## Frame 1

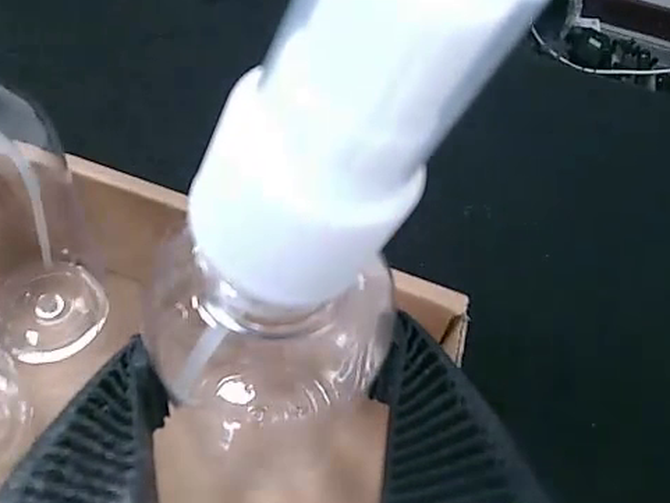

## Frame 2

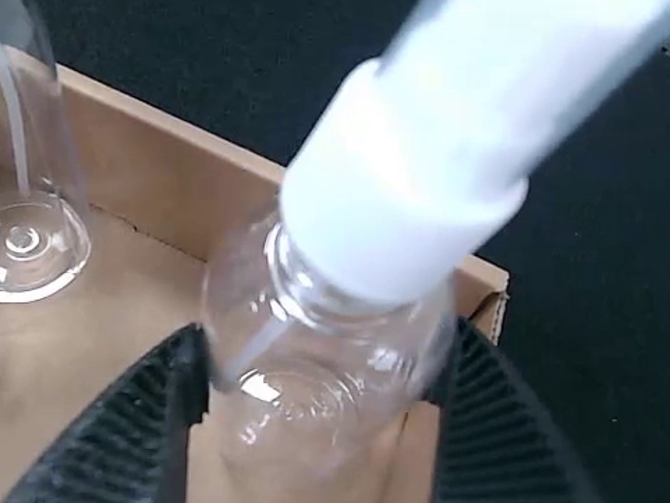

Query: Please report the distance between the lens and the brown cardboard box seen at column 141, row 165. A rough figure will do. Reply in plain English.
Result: The estimated depth of the brown cardboard box seen at column 141, row 165 from the camera is 163 mm.
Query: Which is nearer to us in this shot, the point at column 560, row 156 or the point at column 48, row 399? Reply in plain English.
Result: Between the point at column 48, row 399 and the point at column 560, row 156, the nearer to the camera turns out to be the point at column 48, row 399.
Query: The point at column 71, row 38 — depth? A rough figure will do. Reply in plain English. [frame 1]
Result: The camera sees the point at column 71, row 38 at a depth of 283 mm.
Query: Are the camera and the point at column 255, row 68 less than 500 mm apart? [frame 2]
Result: yes
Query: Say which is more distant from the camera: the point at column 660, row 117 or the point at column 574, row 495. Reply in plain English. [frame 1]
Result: Between the point at column 660, row 117 and the point at column 574, row 495, the more distant from the lens is the point at column 660, row 117.
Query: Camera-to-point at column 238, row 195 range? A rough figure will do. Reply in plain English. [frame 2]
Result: The estimated depth of the point at column 238, row 195 from the camera is 159 mm.
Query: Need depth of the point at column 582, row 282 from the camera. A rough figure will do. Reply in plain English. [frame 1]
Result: The point at column 582, row 282 sits 243 mm from the camera.
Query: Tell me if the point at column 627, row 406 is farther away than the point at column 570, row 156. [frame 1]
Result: no
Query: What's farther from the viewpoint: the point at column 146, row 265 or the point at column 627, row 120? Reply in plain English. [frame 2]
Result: Looking at the point at column 146, row 265 and the point at column 627, row 120, the one further back is the point at column 627, row 120.
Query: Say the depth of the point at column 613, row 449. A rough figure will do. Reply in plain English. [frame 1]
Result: Along the camera's viewing axis, the point at column 613, row 449 is 207 mm out.
